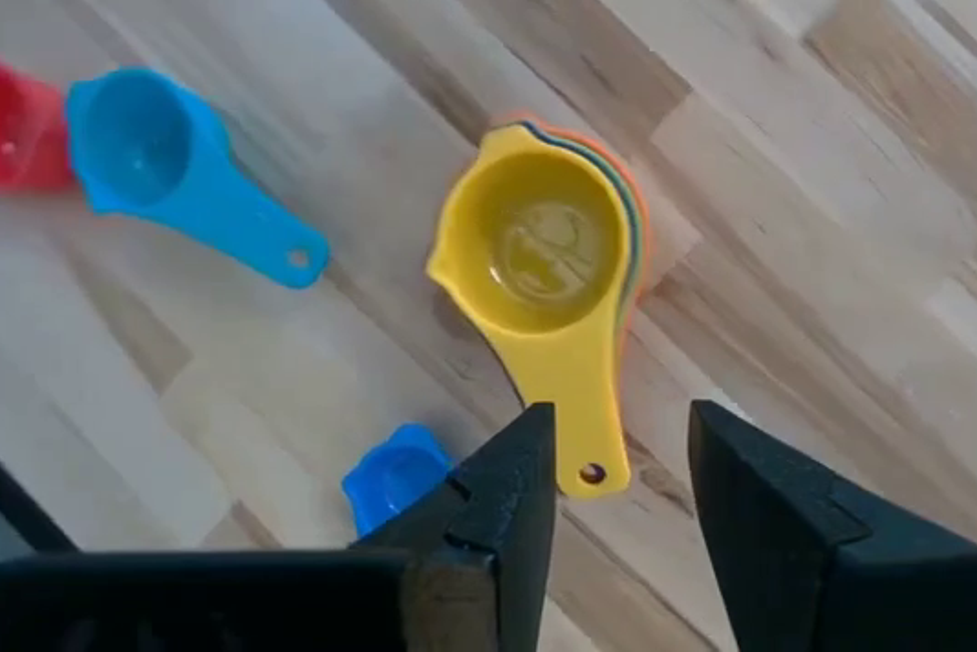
<question>For the teal measuring cup at column 156, row 173 to stay on its side of the gripper but get farther away, must it move left or right in the camera's view? Format: JSON</question>
<answer>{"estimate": "left"}</answer>
<question>Which direction, left or right as seen in the image, should the teal measuring cup at column 156, row 173 be nudged to get it farther from the yellow measuring cup at column 531, row 251? Format: JSON</question>
<answer>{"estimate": "left"}</answer>
